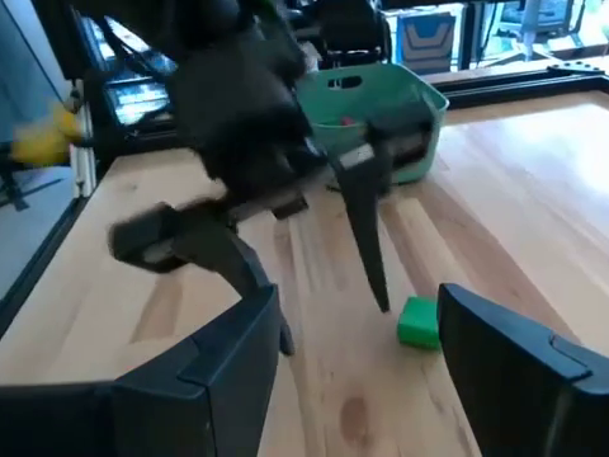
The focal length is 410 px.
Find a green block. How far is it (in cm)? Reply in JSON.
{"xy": [418, 321], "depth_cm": 26.9}
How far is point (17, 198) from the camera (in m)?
2.303
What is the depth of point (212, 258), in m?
0.216
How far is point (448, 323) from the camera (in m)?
0.098
